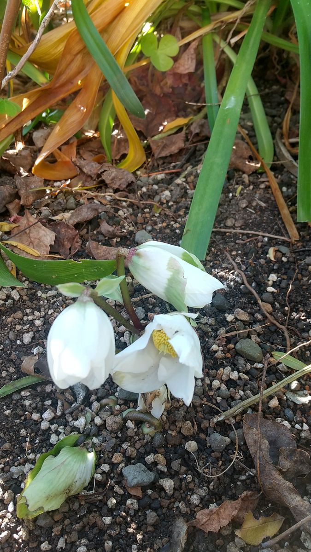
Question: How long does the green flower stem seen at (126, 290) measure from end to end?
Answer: About 4.2 cm

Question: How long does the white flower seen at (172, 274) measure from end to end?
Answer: About 4.5 cm

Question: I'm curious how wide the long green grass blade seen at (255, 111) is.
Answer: About 1.0 cm

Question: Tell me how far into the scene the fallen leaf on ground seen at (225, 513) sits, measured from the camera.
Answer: About 33.9 cm

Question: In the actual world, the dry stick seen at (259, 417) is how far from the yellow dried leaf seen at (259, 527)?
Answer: About 5.7 cm

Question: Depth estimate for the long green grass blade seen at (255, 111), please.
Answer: About 54.8 cm

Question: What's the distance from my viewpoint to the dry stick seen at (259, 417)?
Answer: About 35.7 cm

